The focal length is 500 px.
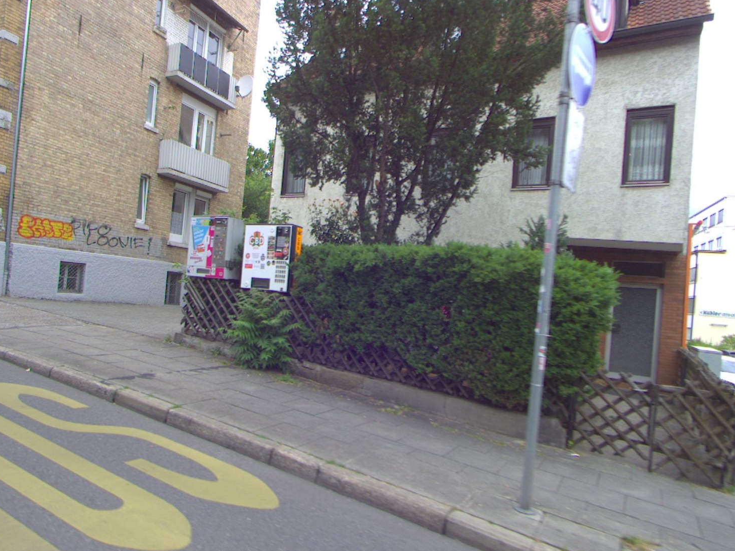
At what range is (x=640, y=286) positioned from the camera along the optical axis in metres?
10.4

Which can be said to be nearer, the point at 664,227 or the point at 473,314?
the point at 473,314

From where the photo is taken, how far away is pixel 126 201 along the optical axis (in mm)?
15853

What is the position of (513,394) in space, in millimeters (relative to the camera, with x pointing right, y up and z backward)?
(1700, -1345, -5862)

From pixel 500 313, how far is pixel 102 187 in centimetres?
1371

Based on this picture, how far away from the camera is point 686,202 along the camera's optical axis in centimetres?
1008

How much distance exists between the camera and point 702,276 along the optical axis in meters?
60.2

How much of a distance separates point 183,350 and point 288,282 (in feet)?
7.50

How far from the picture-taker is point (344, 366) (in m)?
7.10

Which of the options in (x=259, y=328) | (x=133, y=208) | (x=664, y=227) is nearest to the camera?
(x=259, y=328)

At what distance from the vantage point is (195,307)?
890cm

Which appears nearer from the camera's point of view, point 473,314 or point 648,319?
point 473,314

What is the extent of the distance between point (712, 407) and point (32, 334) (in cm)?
1001

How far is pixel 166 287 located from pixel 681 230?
15.3 m

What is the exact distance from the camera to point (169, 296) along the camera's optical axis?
706 inches

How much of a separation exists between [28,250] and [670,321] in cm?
1548

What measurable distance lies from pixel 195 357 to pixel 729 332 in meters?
67.9

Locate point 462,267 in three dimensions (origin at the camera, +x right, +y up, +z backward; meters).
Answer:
(1.13, 0.08, -5.98)

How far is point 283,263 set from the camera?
7725 millimetres

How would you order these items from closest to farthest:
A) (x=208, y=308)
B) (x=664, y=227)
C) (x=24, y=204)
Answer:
(x=208, y=308) < (x=664, y=227) < (x=24, y=204)

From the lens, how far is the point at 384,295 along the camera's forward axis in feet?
21.8

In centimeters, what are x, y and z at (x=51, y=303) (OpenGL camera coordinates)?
(-837, -72, -1271)

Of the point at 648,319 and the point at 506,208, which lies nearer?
the point at 648,319
